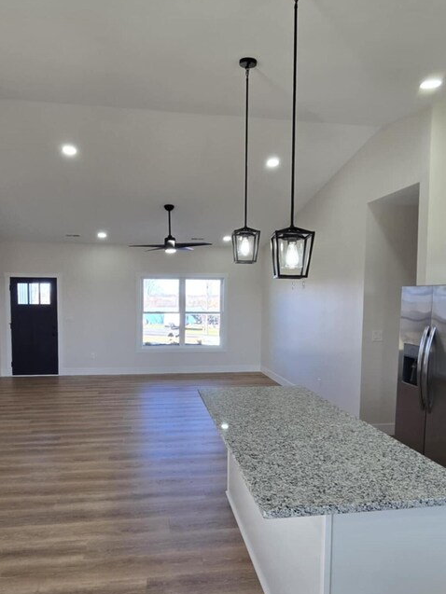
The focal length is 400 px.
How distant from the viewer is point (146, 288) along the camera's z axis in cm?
849

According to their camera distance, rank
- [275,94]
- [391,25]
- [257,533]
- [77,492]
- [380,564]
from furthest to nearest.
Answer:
[275,94], [77,492], [391,25], [257,533], [380,564]

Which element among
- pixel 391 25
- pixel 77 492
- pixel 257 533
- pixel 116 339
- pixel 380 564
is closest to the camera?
pixel 380 564

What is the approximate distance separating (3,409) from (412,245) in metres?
5.96

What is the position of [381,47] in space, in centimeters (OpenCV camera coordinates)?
(109, -172, 296)

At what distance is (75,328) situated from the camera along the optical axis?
8.18 metres

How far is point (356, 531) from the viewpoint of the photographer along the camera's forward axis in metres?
1.38

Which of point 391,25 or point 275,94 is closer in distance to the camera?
point 391,25

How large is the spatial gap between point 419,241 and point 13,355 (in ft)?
25.0

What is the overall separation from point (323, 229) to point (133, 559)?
4.78m

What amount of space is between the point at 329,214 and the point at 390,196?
52.1 inches

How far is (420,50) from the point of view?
298 cm

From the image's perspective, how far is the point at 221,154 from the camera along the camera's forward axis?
5.08 m

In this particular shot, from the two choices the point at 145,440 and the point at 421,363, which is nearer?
the point at 421,363

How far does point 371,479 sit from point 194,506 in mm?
1913

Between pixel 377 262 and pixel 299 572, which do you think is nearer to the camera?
pixel 299 572

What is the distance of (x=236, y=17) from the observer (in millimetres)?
2672

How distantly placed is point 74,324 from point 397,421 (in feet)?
21.4

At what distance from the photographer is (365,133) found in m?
4.70

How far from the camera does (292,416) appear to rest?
237 cm

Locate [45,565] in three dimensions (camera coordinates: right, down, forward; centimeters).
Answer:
(-108, 163, 229)

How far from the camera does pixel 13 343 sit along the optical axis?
8.04 metres

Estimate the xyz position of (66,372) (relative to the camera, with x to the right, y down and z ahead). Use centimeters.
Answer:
(-326, 159, 817)
